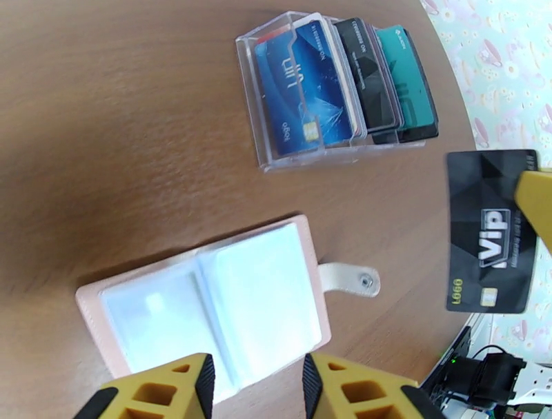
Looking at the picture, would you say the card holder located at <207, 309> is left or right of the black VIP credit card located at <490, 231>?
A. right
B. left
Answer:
B
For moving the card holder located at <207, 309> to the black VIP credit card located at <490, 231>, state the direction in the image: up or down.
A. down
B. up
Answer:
B
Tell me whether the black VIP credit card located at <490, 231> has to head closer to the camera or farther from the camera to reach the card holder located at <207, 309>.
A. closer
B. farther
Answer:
B
